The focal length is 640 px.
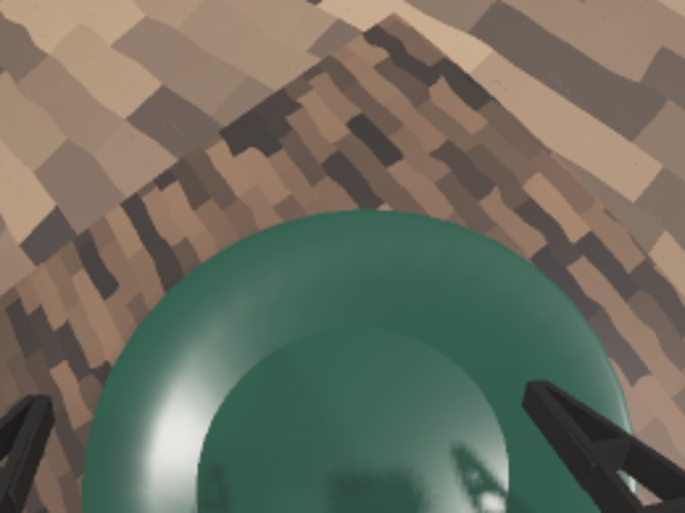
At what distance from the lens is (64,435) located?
290mm

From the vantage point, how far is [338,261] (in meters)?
0.286

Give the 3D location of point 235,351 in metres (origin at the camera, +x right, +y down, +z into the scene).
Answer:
(-0.048, 0.043, 0.284)

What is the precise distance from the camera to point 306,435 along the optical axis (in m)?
0.267

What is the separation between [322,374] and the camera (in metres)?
0.277

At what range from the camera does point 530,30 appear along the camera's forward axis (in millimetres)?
333

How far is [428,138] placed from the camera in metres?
0.318

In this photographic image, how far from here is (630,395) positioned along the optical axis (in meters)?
0.252

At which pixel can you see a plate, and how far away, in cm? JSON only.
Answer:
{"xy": [351, 488], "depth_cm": 25.5}

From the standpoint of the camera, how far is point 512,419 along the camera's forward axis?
0.252 metres
